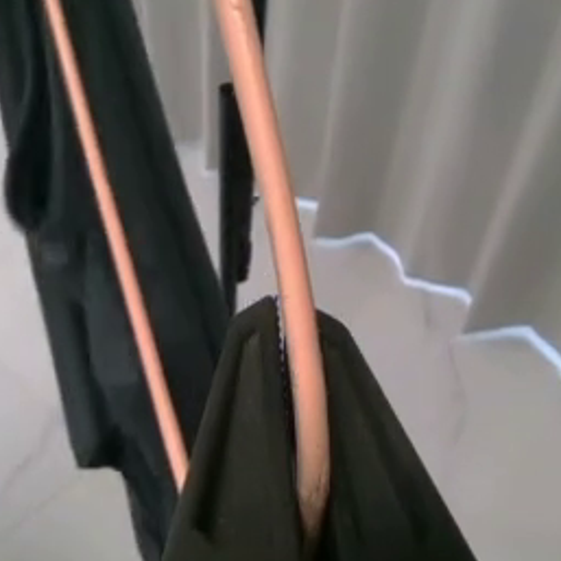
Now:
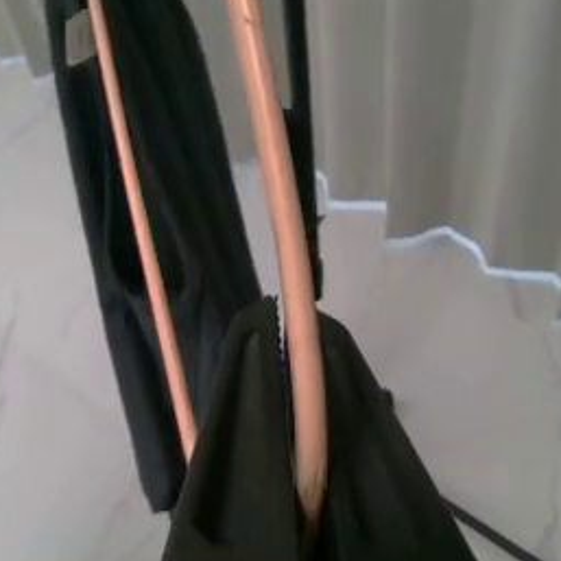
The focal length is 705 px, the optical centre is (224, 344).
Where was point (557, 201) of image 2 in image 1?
[476, 222]
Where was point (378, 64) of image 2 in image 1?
[326, 66]
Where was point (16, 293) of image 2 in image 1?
out of view
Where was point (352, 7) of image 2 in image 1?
[307, 6]
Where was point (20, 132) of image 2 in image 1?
out of view
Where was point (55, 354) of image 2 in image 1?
out of view
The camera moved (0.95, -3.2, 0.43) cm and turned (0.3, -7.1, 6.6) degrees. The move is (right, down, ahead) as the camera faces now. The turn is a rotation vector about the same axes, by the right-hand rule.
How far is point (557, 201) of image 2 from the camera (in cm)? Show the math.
Same point in image 1: (476, 222)
Lens distortion: small
Without the rotation = (476, 222) rotated by (-0.3, 7.1, -6.6) degrees = (562, 185)
Shift in y = 185 − 201 = -16 px
Pixels from centre = 185 − 344 = -159 px
Depth = (focal length × move down − pixels from centre × move ahead) / shift = (705 × (-3.2) − (-159) × 0.43) / (-16) = (-2256 − (-68.37)) / (-16) = -2187.63 / (-16) = 136.7 cm
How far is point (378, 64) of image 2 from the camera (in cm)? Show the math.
Same point in image 1: (326, 66)
Lens distortion: small
Without the rotation = (326, 66) rotated by (-0.3, 7.1, -6.6) degrees = (383, 49)
Shift in y = 49 − 64 = -15 px
Pixels from centre = 49 − 344 = -295 px
Depth = (focal length × move down − pixels from centre × move ahead) / shift = (705 × (-3.2) − (-295) × 0.43) / (-15) = (-2256 − (-126.85)) / (-15) = -2129.15 / (-15) = 141.9 cm
